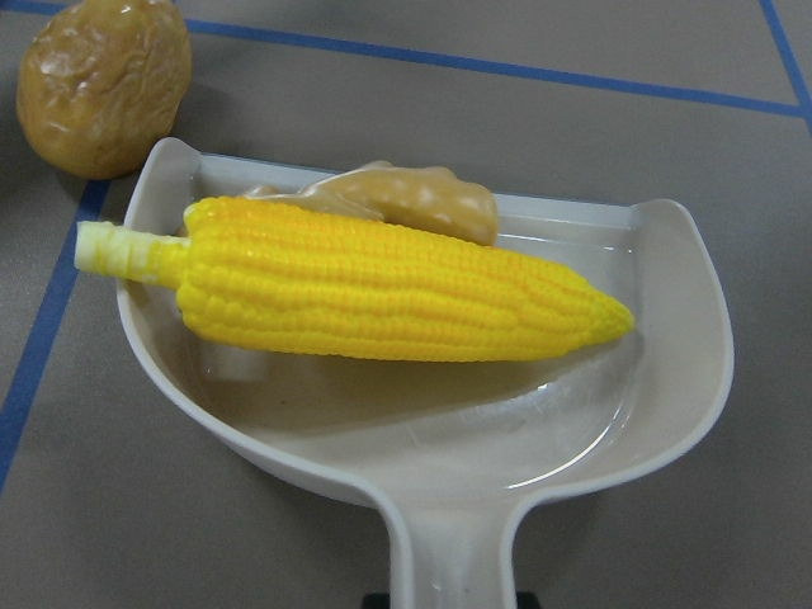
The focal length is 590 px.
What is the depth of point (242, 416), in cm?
22.9
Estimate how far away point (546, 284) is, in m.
0.22
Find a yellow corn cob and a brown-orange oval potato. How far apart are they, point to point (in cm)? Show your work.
Yellow corn cob: at (267, 275), depth ≈ 18.3 cm
Brown-orange oval potato: at (105, 72), depth ≈ 24.8 cm
Difference in the image plane ≈ 12.2 cm
Depth difference = 24.8 − 18.3 = 6.5 cm
Distance = √(difference in the image plane² + depth difference²) = √(12.2² + 6.5²) = 13.8 cm
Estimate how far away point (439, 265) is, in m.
0.20
